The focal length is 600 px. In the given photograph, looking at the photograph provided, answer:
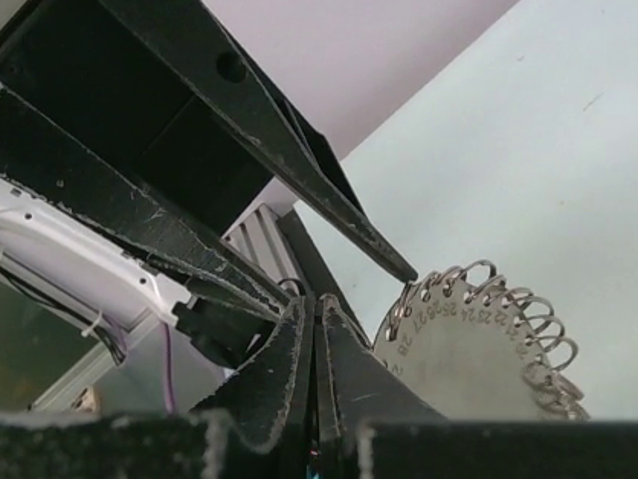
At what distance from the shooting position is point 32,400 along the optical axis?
3.004 feet

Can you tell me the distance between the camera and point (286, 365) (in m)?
0.097

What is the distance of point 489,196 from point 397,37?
1.002 feet

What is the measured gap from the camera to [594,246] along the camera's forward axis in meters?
0.474

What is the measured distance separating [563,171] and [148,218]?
457 millimetres

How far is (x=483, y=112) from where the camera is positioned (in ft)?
2.194

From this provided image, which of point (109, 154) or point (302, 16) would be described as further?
point (302, 16)

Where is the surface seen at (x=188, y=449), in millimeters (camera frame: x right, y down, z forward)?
(-7, 12, 34)

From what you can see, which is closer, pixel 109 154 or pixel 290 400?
pixel 290 400

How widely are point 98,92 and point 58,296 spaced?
70.2cm

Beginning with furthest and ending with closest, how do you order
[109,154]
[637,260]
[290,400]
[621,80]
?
[621,80]
[637,260]
[109,154]
[290,400]

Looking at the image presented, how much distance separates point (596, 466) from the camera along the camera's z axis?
0.033 m

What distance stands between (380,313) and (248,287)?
41.6 cm

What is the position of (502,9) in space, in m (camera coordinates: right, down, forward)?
(0.248, -0.310, 0.802)

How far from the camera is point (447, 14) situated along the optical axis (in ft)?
2.578

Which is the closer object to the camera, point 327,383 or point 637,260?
point 327,383

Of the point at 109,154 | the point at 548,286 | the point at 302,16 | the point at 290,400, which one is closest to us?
the point at 290,400

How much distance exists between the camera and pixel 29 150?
0.165 meters

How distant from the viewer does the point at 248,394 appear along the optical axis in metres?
0.086

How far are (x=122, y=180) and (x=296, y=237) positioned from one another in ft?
1.934

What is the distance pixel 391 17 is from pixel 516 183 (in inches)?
12.64

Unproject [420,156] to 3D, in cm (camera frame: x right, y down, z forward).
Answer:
(11.8, -9.7, 69.5)

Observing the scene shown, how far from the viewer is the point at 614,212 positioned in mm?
481
